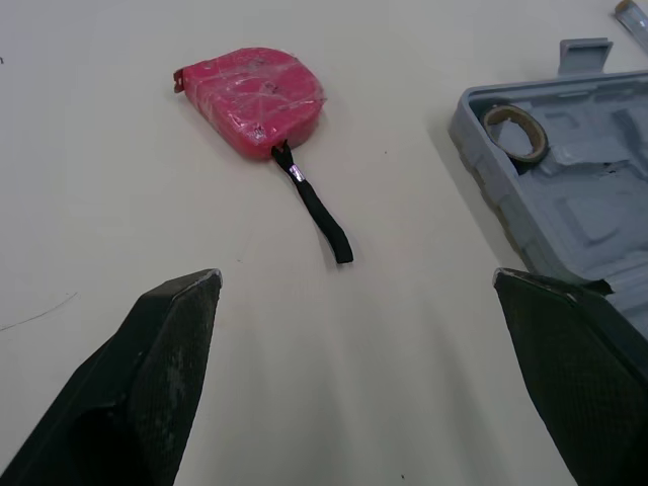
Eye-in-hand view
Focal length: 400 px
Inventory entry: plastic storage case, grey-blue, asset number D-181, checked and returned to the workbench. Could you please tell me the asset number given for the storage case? Asset number D-181.
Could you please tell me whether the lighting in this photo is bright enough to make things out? Yes, the light is soft and even enough to see things clearly, though the dark gripper fingers show less detail.
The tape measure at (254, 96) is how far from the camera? Its depth is about 19.0 cm.
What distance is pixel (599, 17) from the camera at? I'd say 35.3 cm.
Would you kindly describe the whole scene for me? A pink, plastic-wrapped object with a black strap lies on a pale surface between two dark gripper fingers. To the right is an open grey-blue plastic case with a roll of tape in it, and part of another object shows in the top right corner.
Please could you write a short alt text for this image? A gripper's view of a pink wrapped object with a black strap, beside a grey-blue plastic case on a pale surface.
